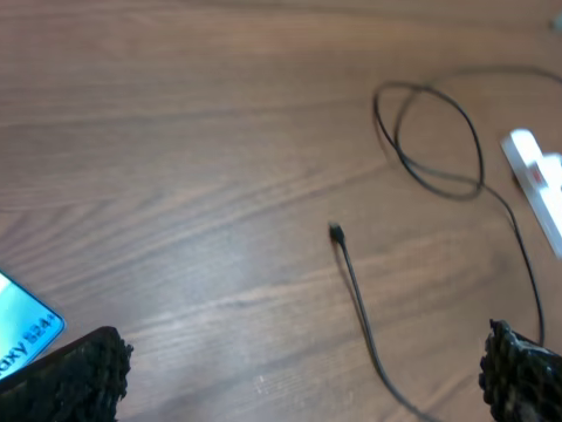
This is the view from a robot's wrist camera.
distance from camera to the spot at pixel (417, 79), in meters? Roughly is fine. Approx. 0.59 meters.
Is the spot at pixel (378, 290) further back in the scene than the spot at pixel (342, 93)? Nope.
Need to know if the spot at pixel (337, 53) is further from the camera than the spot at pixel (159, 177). Yep.
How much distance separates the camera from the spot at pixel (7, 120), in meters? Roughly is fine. Approx. 0.38 meters.
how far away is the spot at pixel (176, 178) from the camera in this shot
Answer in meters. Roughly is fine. Approx. 0.41 meters.
